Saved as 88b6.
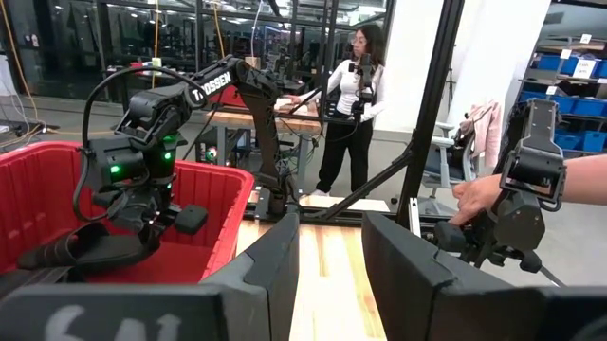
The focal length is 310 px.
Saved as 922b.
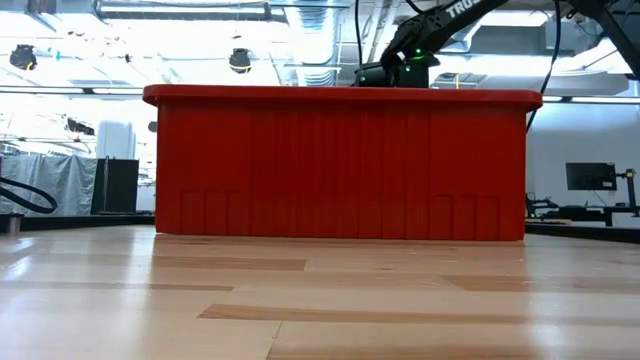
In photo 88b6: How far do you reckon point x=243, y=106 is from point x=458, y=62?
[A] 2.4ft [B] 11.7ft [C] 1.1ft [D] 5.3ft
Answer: B
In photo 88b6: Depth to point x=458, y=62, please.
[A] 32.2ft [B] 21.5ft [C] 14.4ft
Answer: C
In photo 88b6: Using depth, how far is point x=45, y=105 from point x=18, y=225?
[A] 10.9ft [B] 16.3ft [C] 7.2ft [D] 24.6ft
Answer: B
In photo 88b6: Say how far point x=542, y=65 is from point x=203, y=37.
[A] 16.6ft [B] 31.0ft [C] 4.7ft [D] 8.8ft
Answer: A
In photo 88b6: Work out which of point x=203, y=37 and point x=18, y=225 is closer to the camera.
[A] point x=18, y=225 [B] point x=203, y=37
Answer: A
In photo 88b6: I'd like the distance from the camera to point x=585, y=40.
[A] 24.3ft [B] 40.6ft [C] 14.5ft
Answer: C
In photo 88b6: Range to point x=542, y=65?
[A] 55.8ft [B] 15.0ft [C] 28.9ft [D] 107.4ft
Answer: B
